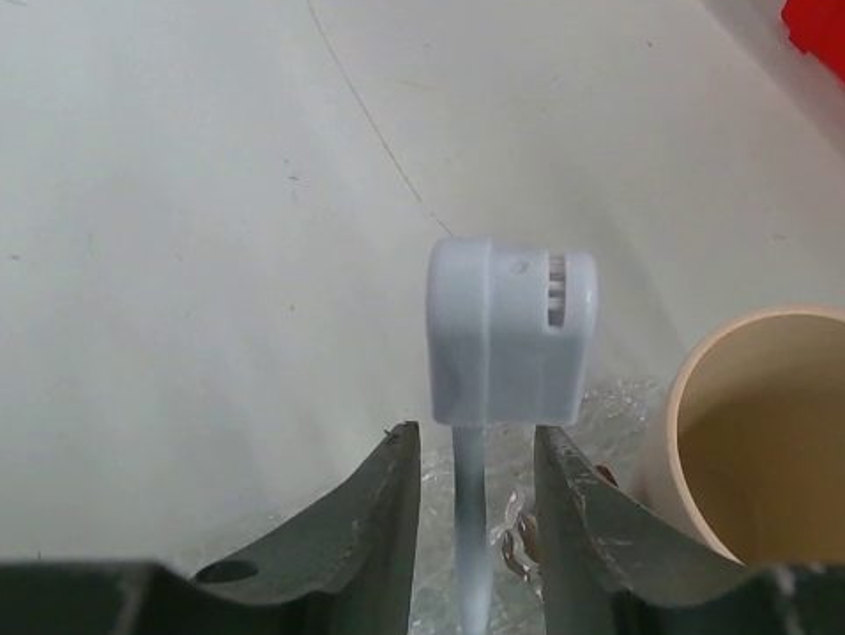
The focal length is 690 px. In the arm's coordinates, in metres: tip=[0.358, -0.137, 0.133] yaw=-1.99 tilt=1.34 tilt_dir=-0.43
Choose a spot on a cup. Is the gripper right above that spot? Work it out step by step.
Cup: at (806, 439)
Where the gripper would land: (476, 434)
Offset right in the image ≈ 0.107 m
Offset up in the image ≈ 0.021 m
Image right, in the arm's axes = (cos(yaw), sin(yaw)) = (cos(-1.99), sin(-1.99)) = (-0.407, -0.913)
Image up, in the arm's axes = (-sin(yaw), cos(yaw)) = (0.913, -0.407)
Move = offset right × image right + offset up × image up = 0.107 × (-0.407, -0.913) + 0.021 × (0.913, -0.407) = (-0.024, -0.106) m
Target = tip + move = (0.358, -0.137) + (-0.024, -0.106) = (0.334, -0.243) m
Length of the move = √((-0.024)² + (-0.106)²) = 0.109 m
Lined up (within 0.02 m)? 0.109 ≥ 0.02, so no
